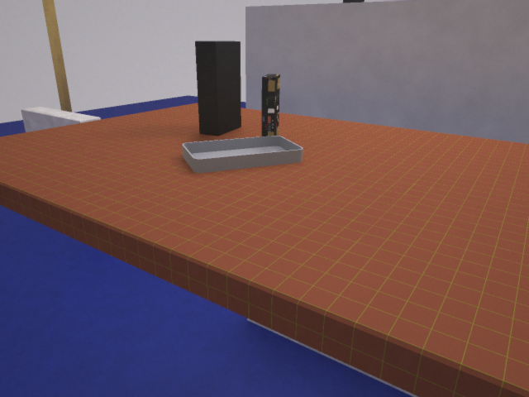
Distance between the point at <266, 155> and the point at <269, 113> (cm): 10.1
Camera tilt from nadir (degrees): 68
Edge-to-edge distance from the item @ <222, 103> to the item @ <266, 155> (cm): 8.7
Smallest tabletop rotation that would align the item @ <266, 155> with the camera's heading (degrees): 68
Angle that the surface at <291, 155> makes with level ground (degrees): 90
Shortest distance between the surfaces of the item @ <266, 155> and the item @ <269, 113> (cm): 0.5
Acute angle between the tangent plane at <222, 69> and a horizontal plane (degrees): 90
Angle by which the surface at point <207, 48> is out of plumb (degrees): 0
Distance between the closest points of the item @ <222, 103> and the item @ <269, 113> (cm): 7.1
